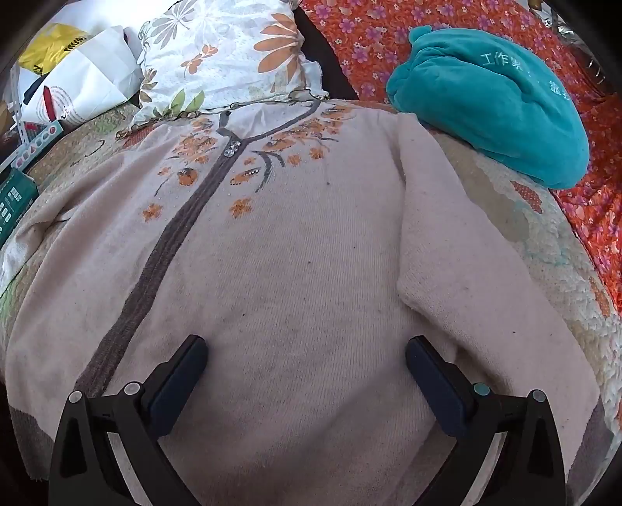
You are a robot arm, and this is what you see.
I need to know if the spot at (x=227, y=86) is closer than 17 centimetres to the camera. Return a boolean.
false

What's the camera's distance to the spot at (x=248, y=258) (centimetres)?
It's 13.3 centimetres away.

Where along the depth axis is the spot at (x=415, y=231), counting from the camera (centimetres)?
It's about 12.7 centimetres away.

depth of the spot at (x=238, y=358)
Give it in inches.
The spot at (x=238, y=358) sits about 3.8 inches away.

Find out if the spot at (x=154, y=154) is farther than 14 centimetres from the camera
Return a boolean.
true

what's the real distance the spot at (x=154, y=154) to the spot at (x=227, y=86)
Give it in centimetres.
Just about 19.6 centimetres.

